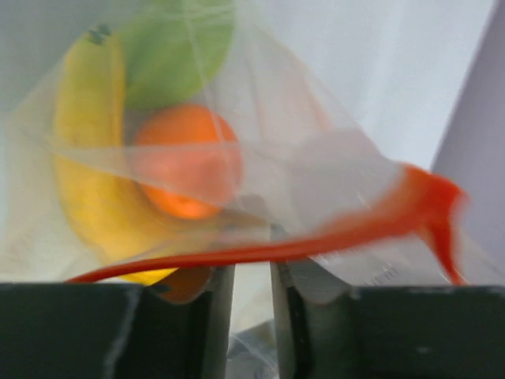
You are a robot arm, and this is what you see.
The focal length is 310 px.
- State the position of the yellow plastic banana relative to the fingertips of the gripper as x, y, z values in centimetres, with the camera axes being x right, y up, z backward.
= -12.1, 2.1, -7.3
